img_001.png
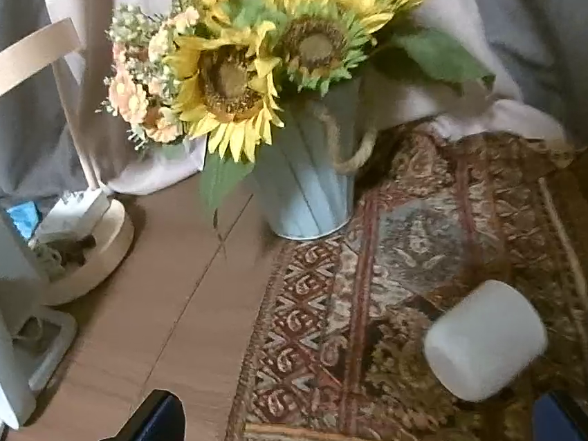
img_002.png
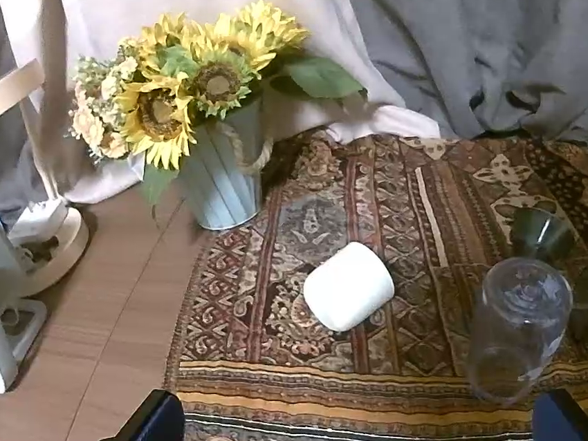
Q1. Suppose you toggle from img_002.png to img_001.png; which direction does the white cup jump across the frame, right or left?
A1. right

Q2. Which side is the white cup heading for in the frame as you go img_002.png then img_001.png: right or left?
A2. right

